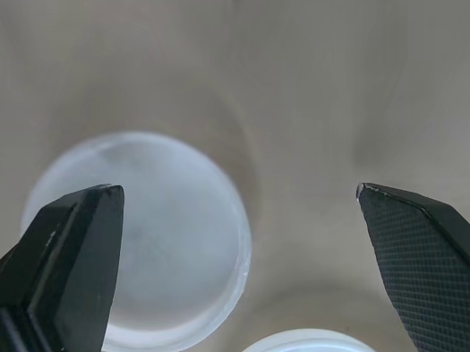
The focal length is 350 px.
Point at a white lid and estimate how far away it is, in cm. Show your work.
Position in the image: (186, 241)
Opposite edges: (82, 144), (212, 331)
Span in pixels = sqrt((212 - 82)^2 + (331 - 144)^2) = 228 px
True span: about 7.2 cm
Distance = focal length * true span / span in pixels = 350 * 7.2 / 228 = 11.1 cm
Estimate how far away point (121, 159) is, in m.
0.110
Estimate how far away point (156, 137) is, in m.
0.110
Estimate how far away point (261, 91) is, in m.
0.107
